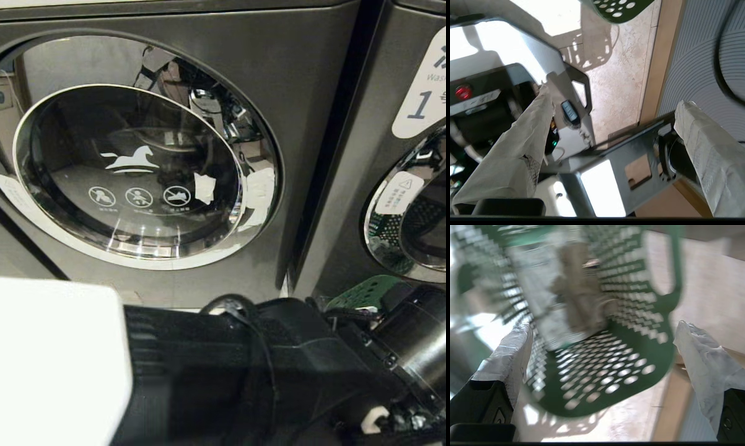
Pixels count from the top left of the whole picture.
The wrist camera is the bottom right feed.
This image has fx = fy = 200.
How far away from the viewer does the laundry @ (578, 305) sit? I'd say 0.525 m.
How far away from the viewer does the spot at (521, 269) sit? I'd say 0.498 m.
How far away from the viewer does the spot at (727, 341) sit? I'd say 0.788 m.
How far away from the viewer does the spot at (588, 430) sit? I'd say 0.687 m.
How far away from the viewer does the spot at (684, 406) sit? I'd say 0.666 m.
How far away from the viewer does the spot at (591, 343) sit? I'd say 0.519 m.
